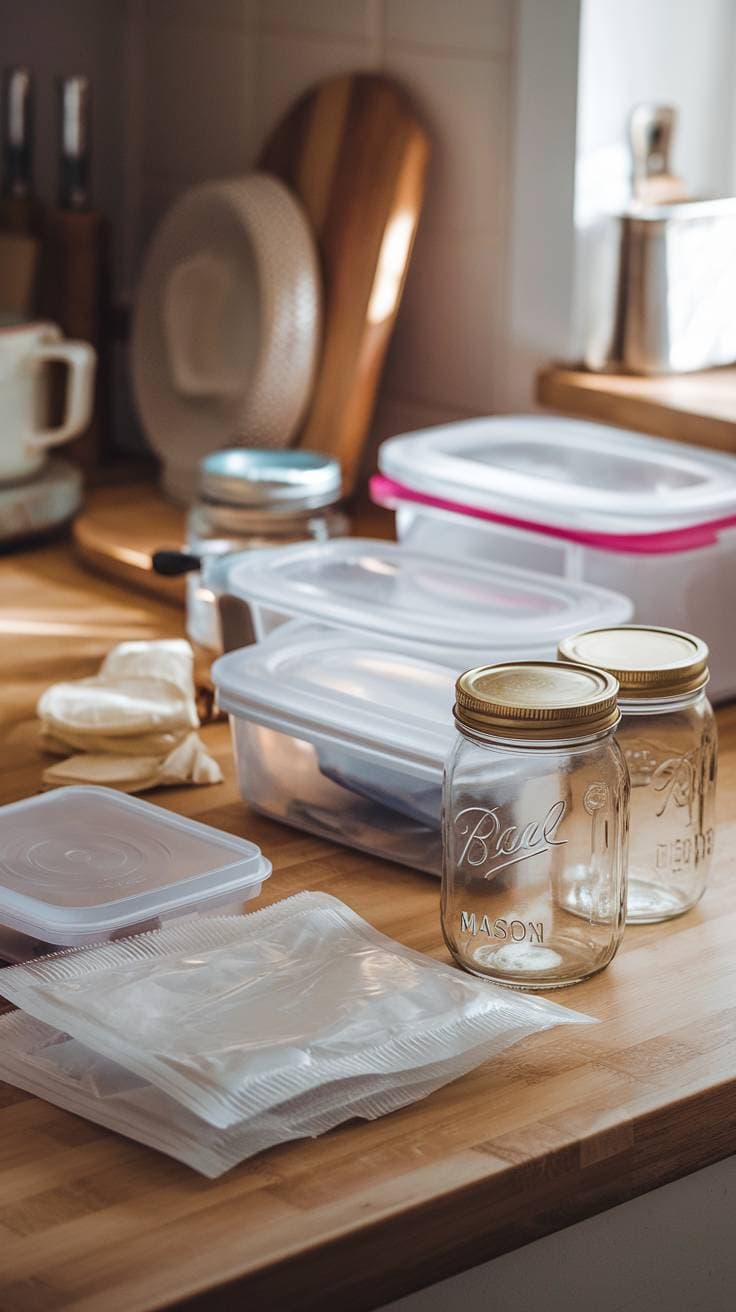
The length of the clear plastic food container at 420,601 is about 0.7ft.
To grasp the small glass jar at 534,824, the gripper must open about 0.3ft.
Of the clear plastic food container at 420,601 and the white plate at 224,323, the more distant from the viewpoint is the white plate.
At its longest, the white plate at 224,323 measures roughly 0.8ft.
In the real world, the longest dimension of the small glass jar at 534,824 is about 0.5ft.
